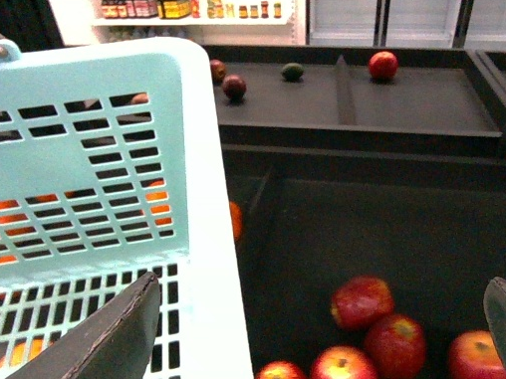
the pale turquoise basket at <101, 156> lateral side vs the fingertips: left
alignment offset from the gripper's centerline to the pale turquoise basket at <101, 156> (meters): 0.158 left, 0.057 down
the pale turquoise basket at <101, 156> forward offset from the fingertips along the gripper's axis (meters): 0.213
